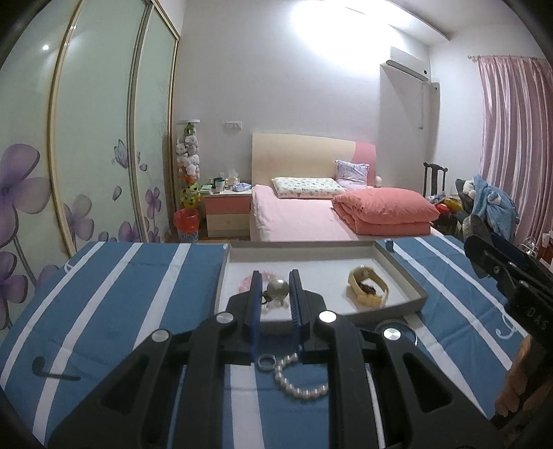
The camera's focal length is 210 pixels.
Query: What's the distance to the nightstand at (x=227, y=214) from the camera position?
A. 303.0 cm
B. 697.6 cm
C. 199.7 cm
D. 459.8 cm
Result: C
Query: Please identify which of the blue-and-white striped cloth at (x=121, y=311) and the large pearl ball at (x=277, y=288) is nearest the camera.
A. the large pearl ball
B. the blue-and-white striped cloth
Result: A
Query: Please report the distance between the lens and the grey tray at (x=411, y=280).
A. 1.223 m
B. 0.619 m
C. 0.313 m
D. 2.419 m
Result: C
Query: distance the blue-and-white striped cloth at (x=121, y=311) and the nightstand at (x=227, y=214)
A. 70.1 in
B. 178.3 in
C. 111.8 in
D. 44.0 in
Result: A
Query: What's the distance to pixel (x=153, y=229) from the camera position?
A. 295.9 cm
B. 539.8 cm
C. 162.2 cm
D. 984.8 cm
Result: C
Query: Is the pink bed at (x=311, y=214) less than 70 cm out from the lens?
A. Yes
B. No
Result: B
